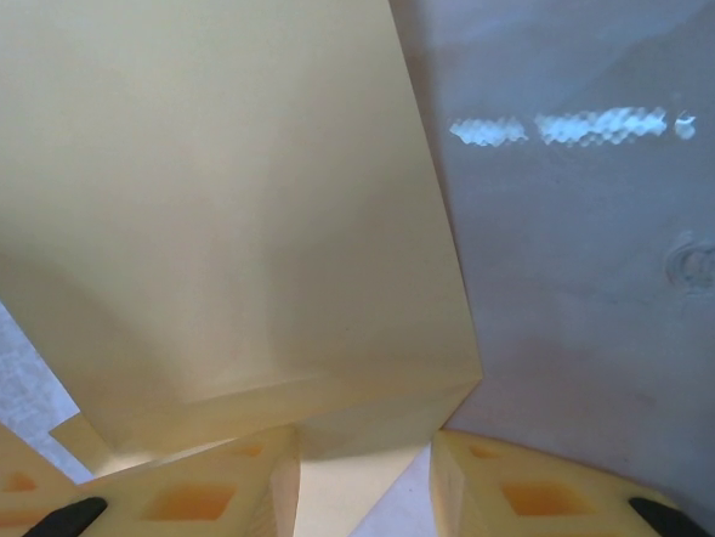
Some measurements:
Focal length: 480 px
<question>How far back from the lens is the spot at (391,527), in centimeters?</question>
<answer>The spot at (391,527) sits about 10.5 centimeters away.</answer>
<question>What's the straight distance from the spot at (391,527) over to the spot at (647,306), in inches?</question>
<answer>Somewhere around 3.0 inches.</answer>
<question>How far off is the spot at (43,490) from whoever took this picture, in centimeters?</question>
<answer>Looks like 8.4 centimeters.</answer>
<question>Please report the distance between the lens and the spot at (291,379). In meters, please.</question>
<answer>It's about 0.103 meters away.</answer>
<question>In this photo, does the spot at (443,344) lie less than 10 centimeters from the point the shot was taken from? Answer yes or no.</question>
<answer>Yes</answer>
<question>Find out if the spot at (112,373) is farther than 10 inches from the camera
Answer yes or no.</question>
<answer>No</answer>
